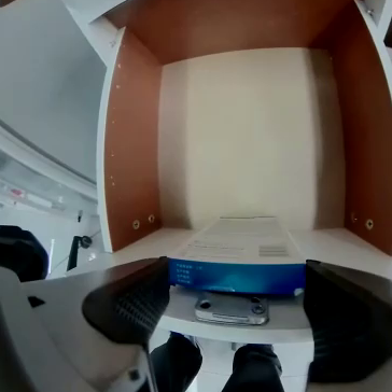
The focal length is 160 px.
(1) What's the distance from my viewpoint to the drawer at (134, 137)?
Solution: ~194 mm.
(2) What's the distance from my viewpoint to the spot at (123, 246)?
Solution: ~179 mm.
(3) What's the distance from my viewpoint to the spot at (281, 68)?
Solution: ~170 mm.
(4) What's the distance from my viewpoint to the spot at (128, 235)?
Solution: ~189 mm.
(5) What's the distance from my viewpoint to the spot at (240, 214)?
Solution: ~217 mm.
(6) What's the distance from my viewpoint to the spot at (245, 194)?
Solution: ~211 mm.
